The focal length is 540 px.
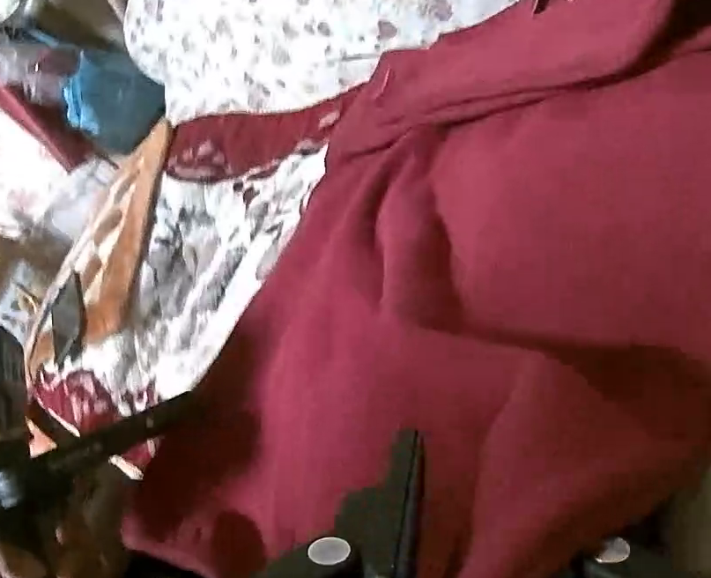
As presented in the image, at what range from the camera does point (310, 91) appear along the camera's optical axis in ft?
2.292

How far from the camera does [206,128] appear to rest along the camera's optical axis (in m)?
0.774

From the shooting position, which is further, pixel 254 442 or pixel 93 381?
pixel 93 381

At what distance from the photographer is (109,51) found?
116.7 cm

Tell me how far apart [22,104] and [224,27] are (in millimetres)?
633

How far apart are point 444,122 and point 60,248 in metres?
1.638

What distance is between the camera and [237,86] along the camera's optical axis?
79.1cm

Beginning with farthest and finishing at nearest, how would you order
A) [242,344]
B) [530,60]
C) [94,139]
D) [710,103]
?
[94,139], [242,344], [530,60], [710,103]

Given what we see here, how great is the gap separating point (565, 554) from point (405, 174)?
11.14 inches

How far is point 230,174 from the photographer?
734 mm

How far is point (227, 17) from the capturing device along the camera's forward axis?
29.08 inches

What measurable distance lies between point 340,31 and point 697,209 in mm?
534

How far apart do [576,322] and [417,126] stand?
21.0cm

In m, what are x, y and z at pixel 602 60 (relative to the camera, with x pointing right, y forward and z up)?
(0.124, 0.244, 0.122)

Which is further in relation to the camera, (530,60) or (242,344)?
(242,344)

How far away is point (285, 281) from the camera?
0.358 meters

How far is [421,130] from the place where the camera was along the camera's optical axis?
35.5 centimetres

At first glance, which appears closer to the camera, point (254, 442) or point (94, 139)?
point (254, 442)

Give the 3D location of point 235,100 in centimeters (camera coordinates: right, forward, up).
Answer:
(-19.7, 81.4, 29.5)

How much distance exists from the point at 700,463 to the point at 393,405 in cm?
12.8

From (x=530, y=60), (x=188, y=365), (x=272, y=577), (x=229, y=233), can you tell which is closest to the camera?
(x=272, y=577)

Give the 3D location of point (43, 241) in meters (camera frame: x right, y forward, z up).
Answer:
(-1.036, 1.574, 0.159)

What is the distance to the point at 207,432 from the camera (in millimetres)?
323
